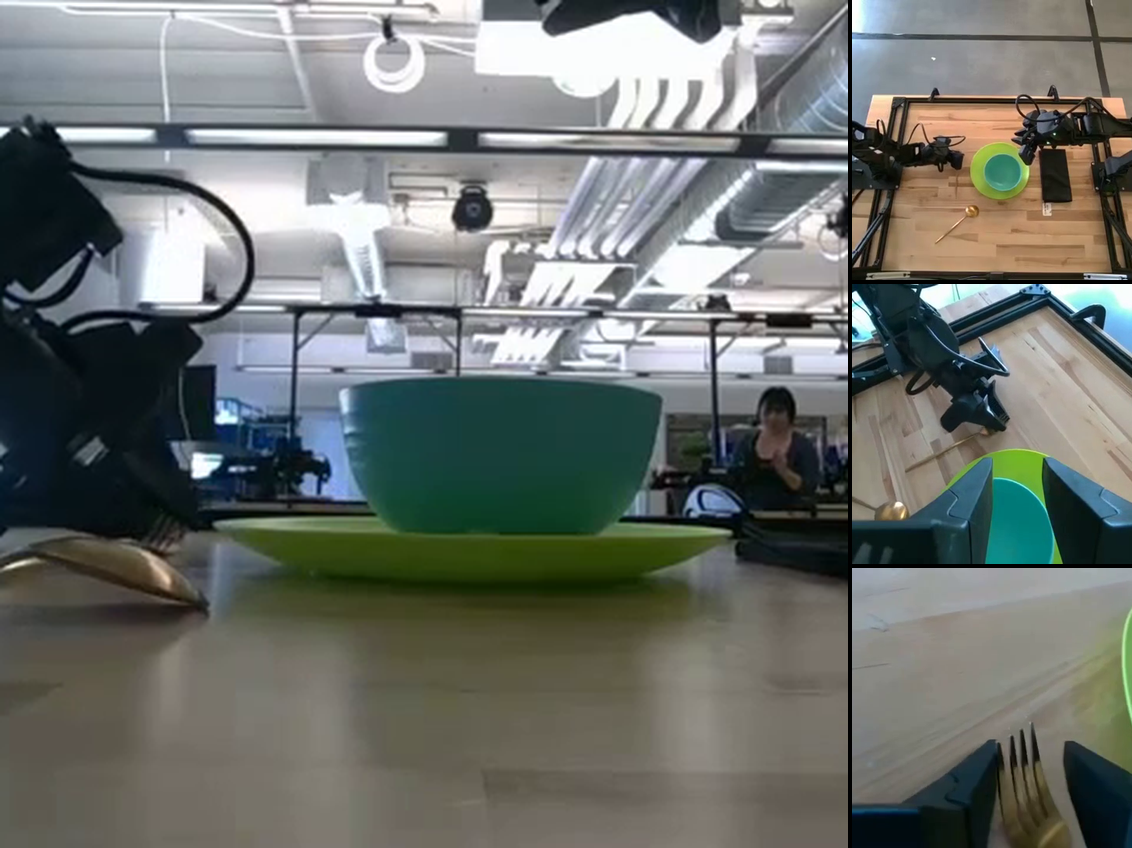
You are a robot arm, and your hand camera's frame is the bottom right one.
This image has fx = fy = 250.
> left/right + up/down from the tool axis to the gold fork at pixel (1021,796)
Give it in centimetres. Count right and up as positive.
[-0.6, -1.0]
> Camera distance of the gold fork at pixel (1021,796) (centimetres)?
9.8
